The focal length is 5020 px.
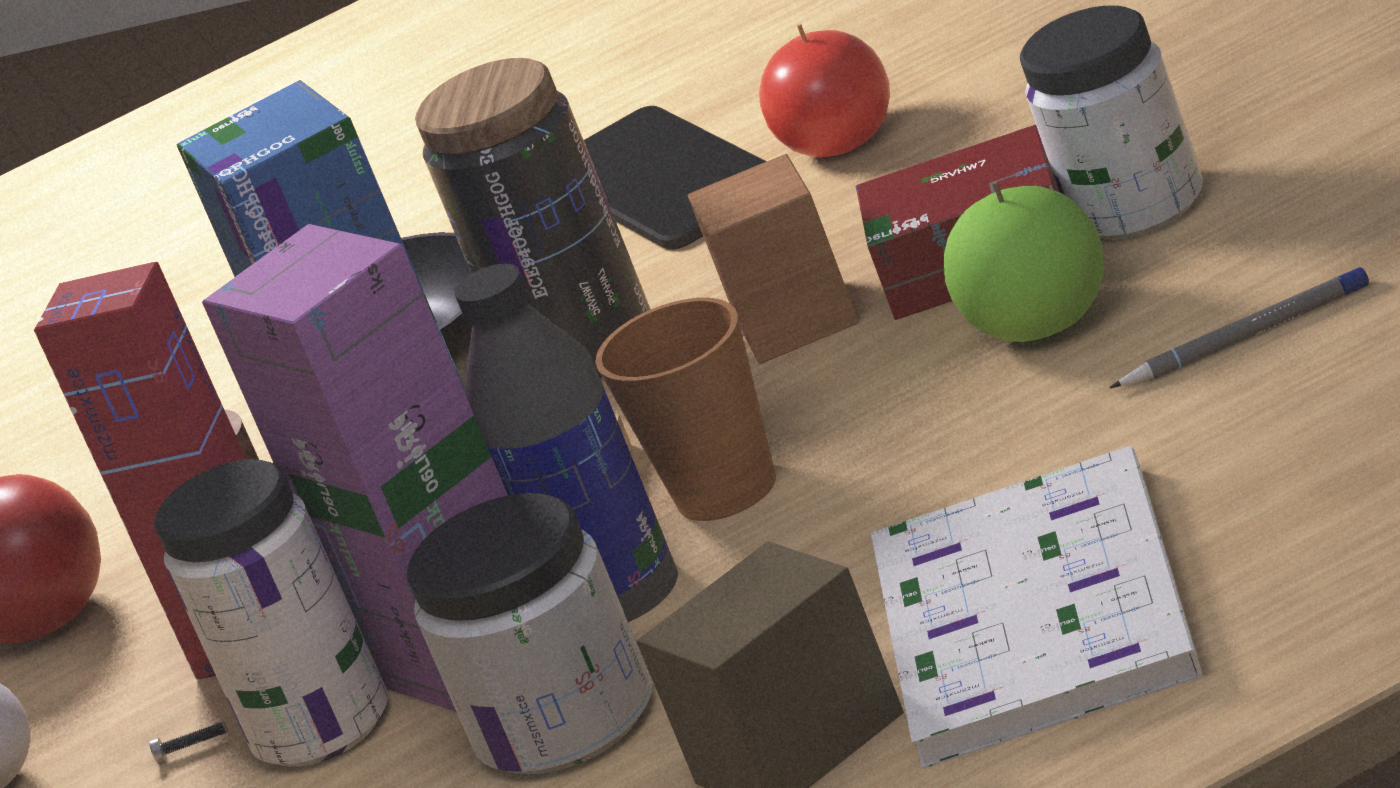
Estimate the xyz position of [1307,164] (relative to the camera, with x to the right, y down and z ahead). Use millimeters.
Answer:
(289, -109, 2393)

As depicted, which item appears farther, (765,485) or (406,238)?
(406,238)

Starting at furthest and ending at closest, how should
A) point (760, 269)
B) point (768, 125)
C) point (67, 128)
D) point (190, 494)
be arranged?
point (67, 128) > point (768, 125) > point (760, 269) > point (190, 494)

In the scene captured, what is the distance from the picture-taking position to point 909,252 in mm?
2382

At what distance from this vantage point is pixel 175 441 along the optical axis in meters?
2.258

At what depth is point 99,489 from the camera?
253.2cm

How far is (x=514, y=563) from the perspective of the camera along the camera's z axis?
211.5 centimetres

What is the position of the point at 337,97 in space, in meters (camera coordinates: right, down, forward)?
(-0.206, -0.169, 2.857)

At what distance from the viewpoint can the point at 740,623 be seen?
2.054 m

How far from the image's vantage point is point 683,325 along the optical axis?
2.303 meters

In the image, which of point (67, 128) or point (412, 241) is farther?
point (67, 128)

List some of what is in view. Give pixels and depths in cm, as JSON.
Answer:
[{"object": "block", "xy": [773, 258], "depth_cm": 238.5}, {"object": "box", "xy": [358, 421], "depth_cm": 215.5}]

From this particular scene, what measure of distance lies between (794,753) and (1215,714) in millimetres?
176

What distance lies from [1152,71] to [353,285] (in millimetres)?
432

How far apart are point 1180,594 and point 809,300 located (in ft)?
1.159

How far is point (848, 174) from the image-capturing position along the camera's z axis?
255.0 cm

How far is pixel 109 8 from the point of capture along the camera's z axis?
5.183m

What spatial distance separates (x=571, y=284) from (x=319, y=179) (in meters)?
0.154
